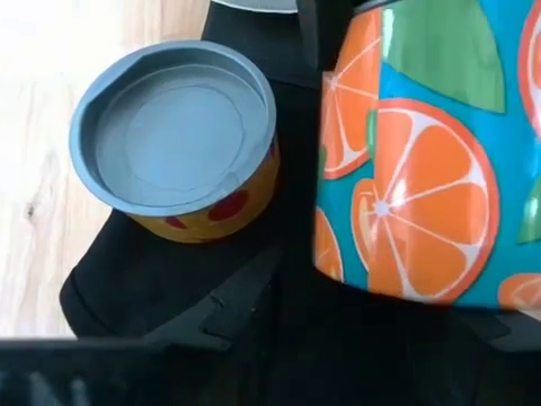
In this image, the depth of the yellow can is roughly 120 mm.
The left/right gap between the gripper fingers and the yellow can measures 51 mm left.
In the wrist camera image, the vertical offset of the yellow can from the gripper's pointing line is 32 mm up.
